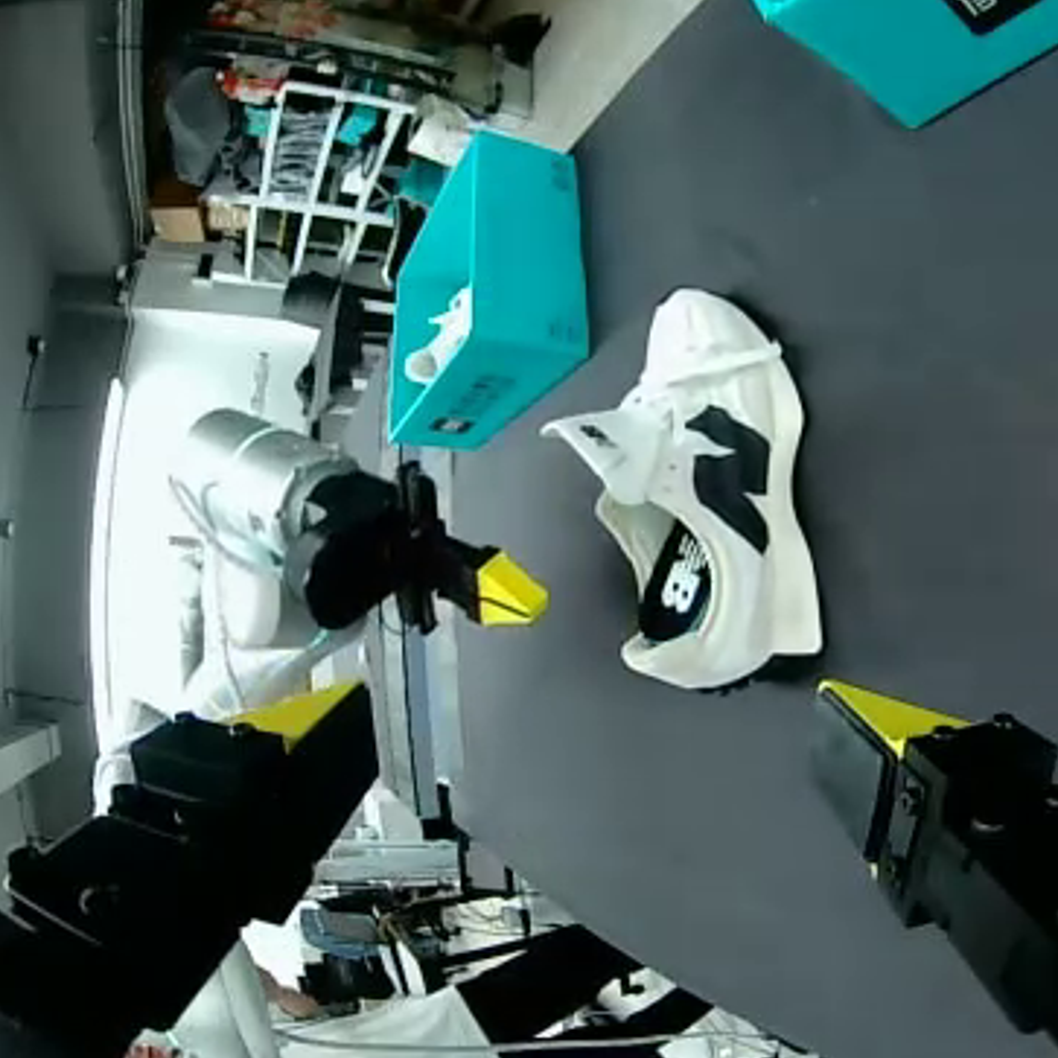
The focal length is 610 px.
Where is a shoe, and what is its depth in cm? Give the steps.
Pixel: (698, 453)
Opposite edges: (601, 524), (794, 456)
Apparent span = sqrt((794 - 601)^2 + (524 - 456)^2) = 205 px
Real span: about 13.6 cm
Depth = focal length * real span / apparent span = 610 * 13.6 / 205 = 40.5 cm
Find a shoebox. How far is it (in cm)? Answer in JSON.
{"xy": [502, 234], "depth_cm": 63.5}
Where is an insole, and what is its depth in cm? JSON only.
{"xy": [677, 596], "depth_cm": 38.7}
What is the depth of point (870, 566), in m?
0.346
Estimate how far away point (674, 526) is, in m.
0.397
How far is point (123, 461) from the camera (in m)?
3.908
